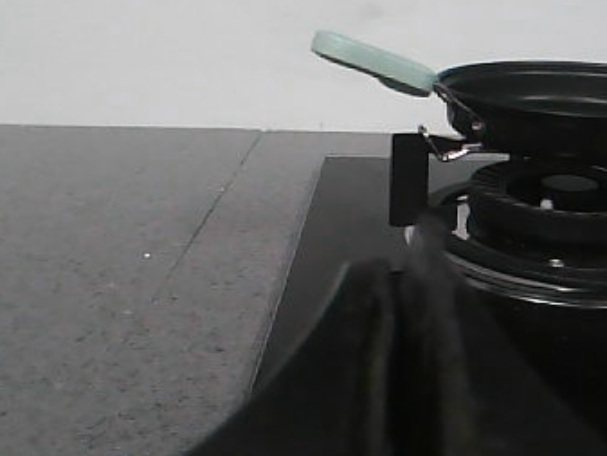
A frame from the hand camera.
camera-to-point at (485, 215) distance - 18 inches
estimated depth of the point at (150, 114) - 30 inches
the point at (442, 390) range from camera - 4 inches
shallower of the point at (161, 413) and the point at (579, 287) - The point at (161, 413)
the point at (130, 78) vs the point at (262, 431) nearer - The point at (262, 431)
